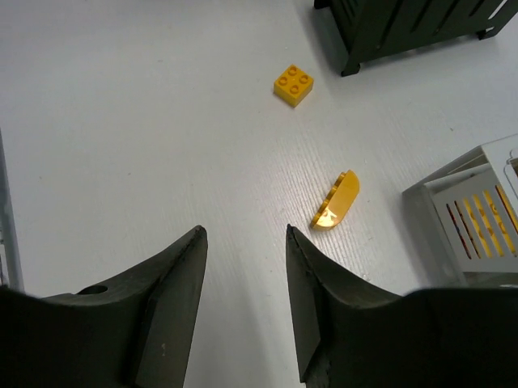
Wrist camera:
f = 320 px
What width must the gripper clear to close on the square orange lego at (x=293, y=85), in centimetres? 3.5 centimetres.
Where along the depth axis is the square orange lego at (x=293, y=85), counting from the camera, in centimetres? 33.9 centimetres.
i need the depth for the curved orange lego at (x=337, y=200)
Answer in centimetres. 29.9 centimetres.
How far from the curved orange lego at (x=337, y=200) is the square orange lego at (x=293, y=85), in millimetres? 135 millimetres.
